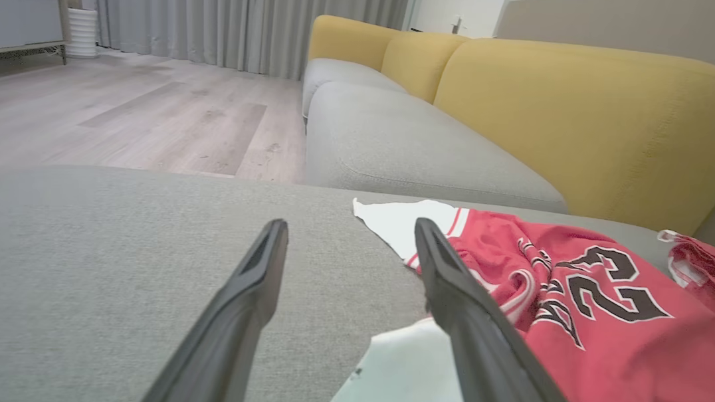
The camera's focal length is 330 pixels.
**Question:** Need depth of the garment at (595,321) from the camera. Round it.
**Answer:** The garment at (595,321) is at a depth of 0.3 m.

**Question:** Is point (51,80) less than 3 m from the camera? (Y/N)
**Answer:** Y

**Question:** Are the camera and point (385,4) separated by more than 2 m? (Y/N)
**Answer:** Y

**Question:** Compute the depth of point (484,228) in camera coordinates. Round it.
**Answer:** The photo places point (484,228) at a depth of 0.4 m.

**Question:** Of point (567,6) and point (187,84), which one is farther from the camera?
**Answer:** Ranking point (187,84) and point (567,6) by depth, the farther comes out as point (187,84).

